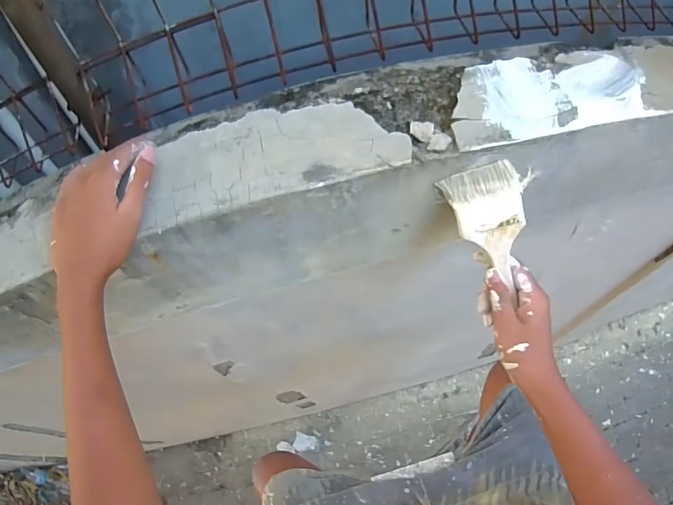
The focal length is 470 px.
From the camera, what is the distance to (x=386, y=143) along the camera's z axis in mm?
412

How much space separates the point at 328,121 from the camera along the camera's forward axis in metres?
0.42

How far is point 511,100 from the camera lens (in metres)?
0.42

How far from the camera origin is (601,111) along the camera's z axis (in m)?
0.40

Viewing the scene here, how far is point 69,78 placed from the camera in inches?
25.30

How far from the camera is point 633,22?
734mm

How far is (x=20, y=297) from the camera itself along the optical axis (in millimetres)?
425

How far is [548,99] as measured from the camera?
1.349 ft

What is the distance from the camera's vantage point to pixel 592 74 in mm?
410
